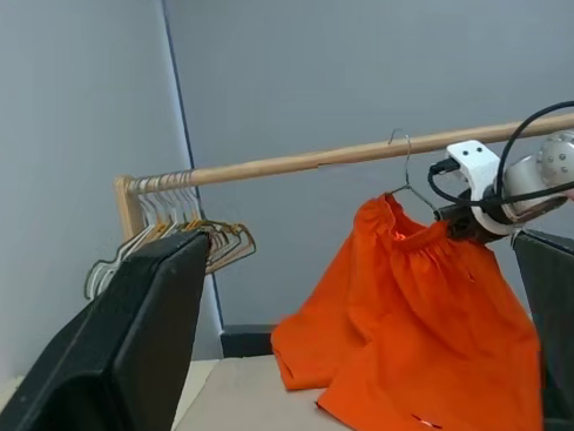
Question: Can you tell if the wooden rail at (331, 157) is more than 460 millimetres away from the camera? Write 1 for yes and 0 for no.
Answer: 1

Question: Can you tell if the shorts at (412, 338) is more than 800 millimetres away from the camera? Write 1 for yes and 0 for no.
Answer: 0

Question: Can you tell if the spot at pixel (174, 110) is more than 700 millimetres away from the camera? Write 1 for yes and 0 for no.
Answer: 1

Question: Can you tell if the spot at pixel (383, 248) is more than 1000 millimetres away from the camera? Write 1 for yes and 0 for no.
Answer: 0

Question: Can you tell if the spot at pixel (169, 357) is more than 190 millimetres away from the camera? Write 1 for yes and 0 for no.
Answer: 0

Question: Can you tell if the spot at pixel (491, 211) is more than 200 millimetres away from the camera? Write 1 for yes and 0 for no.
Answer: 1

